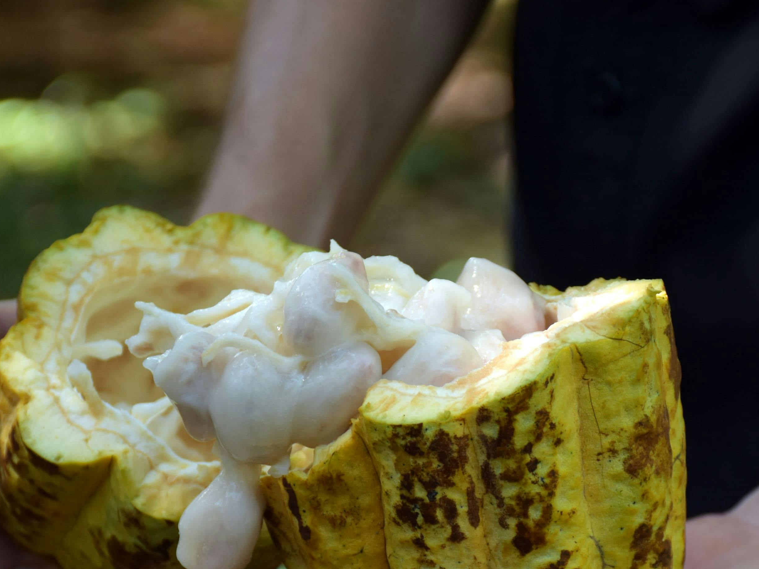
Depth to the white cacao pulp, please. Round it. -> About 18 in
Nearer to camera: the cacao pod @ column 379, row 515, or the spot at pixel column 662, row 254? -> The cacao pod @ column 379, row 515
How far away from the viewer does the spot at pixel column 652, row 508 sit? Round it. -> About 18 in
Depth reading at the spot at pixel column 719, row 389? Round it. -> About 24 in
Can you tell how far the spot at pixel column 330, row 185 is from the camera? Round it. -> About 25 in
